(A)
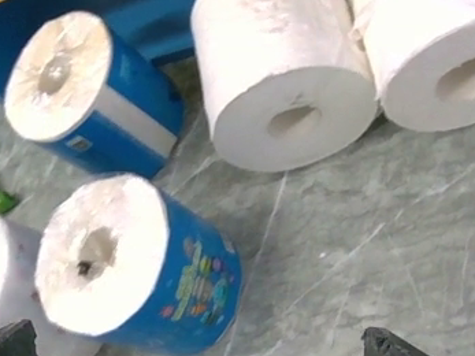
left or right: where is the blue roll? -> Left
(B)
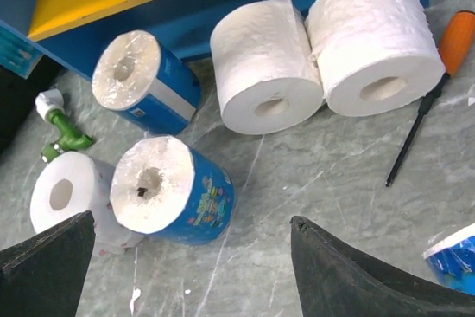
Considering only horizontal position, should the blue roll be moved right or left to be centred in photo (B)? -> Right
